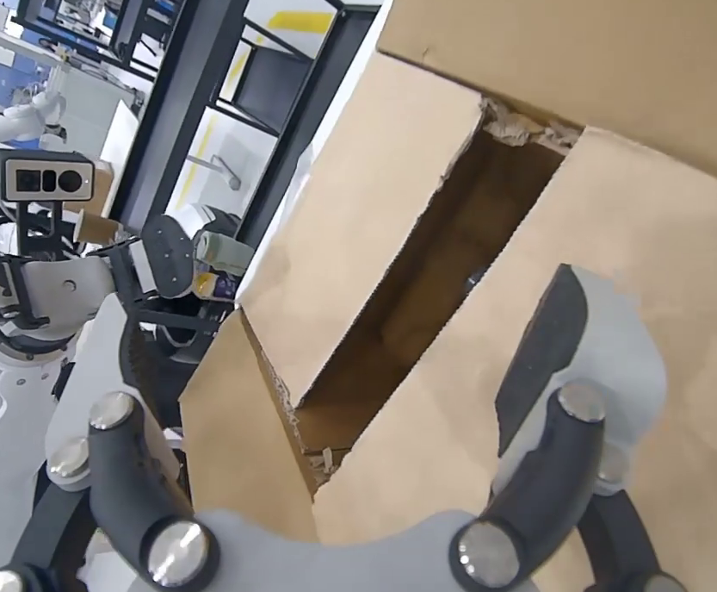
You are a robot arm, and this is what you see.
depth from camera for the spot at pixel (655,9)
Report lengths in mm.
Roughly 132 millimeters.
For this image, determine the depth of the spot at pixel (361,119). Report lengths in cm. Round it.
Roughly 26 centimeters.
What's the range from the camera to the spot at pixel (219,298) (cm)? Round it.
Roughly 90 centimeters.
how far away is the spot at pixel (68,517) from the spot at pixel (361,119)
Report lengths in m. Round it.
Roughly 0.25 meters.
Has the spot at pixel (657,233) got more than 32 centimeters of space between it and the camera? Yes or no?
No.
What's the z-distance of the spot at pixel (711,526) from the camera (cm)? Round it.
Roughly 12 centimeters.
